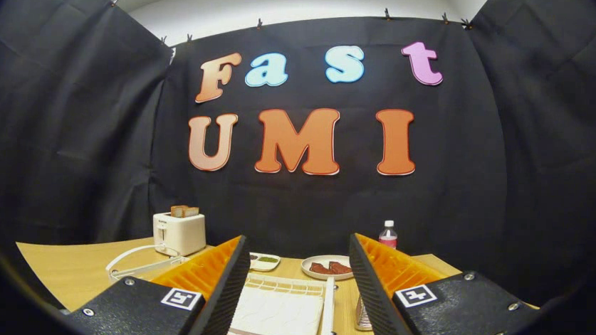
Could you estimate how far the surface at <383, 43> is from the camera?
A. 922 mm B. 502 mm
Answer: A
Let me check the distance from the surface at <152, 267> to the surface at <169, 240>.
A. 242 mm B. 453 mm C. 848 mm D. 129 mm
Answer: A
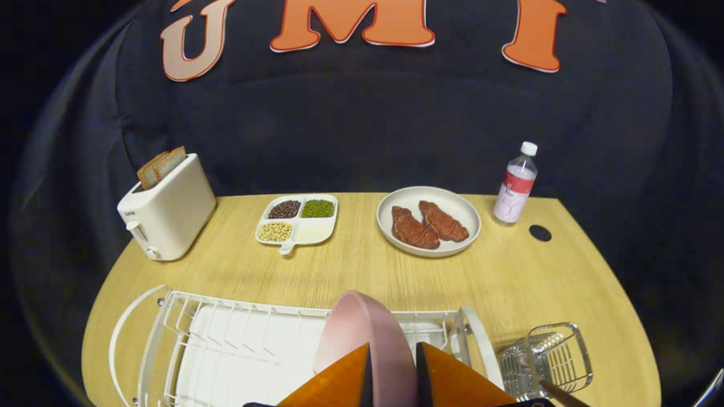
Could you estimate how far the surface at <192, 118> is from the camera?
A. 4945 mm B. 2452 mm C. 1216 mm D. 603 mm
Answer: D
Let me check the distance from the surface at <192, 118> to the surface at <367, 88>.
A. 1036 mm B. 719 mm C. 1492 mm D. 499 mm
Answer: D
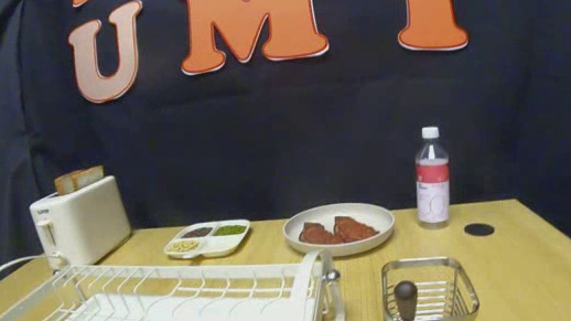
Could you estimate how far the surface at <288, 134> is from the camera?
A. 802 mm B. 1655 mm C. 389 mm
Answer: A
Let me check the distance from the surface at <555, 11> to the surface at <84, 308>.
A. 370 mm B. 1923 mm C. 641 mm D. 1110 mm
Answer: D
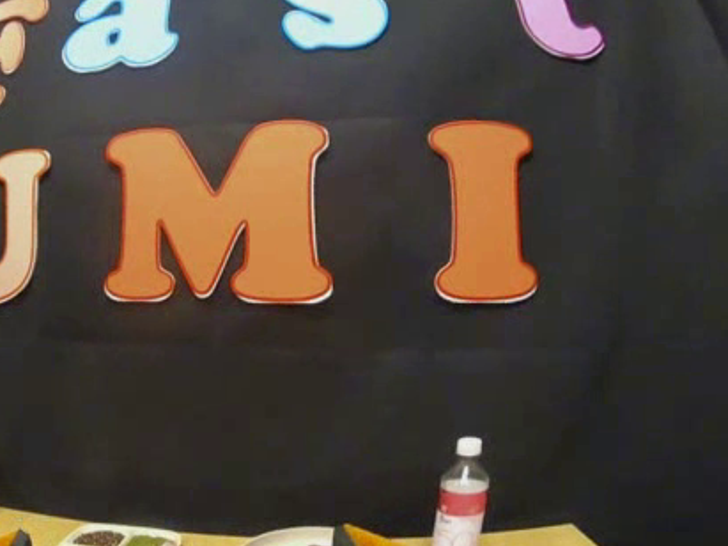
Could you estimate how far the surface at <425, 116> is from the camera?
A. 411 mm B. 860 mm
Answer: B
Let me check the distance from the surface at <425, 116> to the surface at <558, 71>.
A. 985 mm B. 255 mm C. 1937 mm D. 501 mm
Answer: B
